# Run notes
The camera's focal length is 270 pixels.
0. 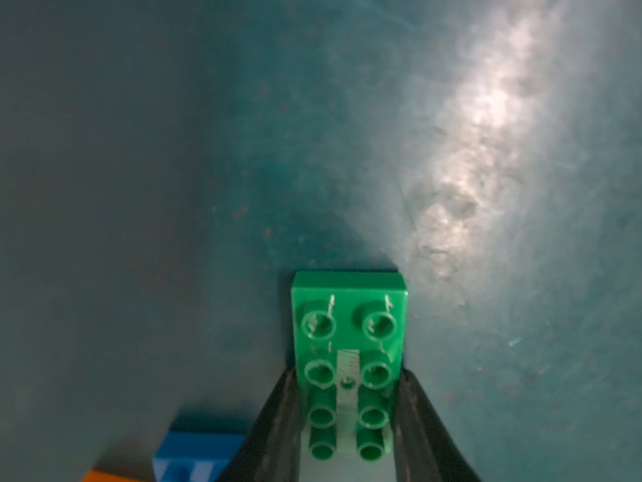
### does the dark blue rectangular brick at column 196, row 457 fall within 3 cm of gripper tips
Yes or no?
No

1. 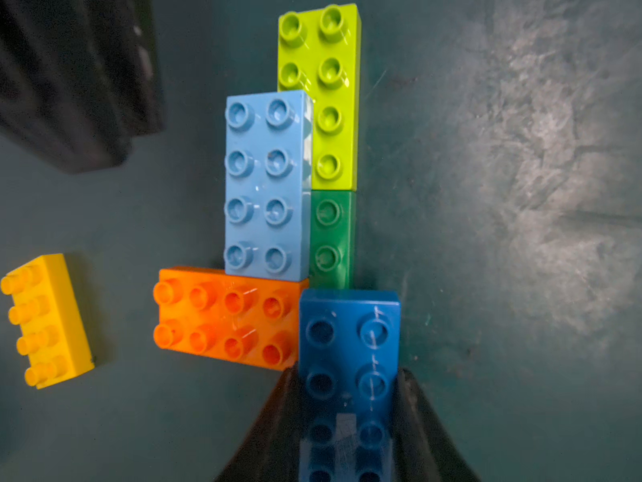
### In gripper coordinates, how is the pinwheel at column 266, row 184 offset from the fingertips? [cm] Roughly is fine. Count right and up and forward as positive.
(-3, 6, 3)

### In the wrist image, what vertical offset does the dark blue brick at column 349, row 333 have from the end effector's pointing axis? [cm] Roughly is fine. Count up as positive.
3

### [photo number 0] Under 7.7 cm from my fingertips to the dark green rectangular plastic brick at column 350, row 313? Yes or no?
Yes

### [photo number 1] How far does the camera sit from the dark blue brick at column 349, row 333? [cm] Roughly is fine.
8

